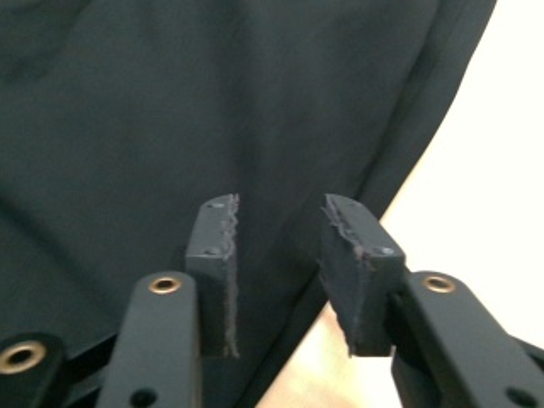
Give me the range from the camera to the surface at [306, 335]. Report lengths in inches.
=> 6
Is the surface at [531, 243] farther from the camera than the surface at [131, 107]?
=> No
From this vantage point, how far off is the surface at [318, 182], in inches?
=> 7
